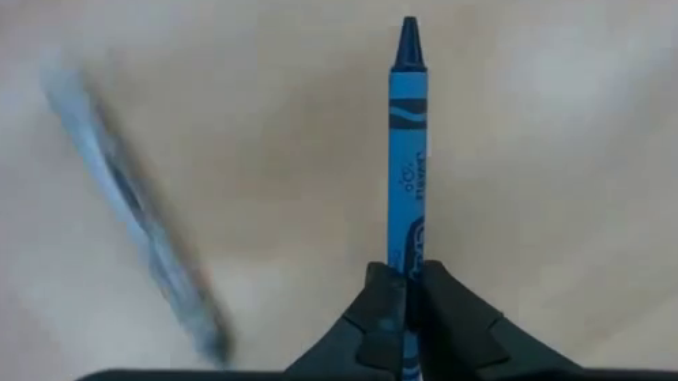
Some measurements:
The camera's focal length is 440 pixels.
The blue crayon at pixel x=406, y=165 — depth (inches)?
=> Approx. 4 in
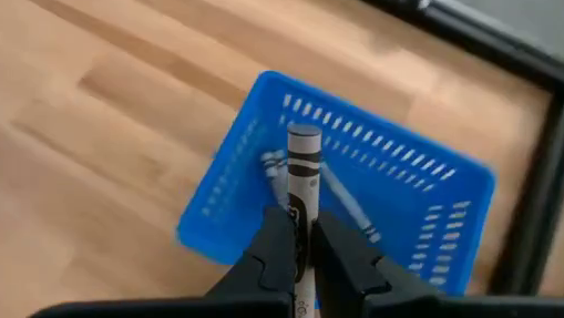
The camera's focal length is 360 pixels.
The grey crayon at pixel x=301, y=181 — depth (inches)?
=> Approx. 4 in
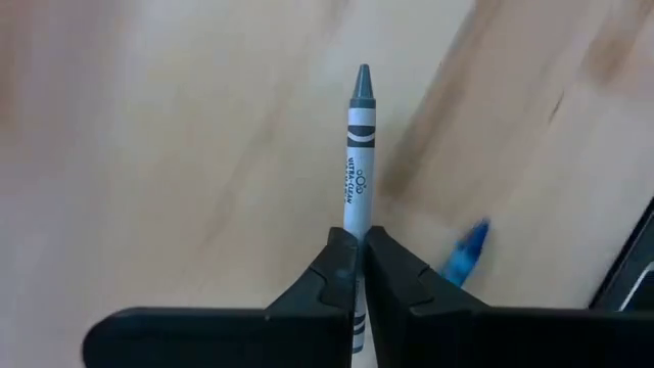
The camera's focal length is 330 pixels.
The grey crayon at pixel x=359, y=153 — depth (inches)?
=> Approx. 4 in
